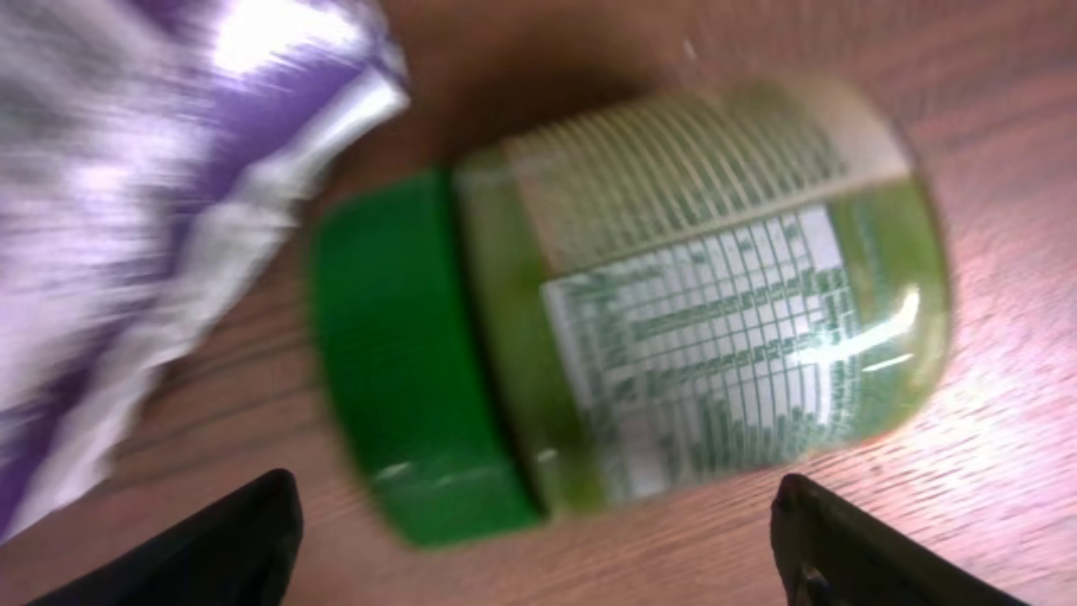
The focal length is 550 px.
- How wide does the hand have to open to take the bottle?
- It measures about 5.7 centimetres.
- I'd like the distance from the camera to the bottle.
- About 6.9 centimetres.
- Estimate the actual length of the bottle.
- My estimate is 8.3 centimetres.
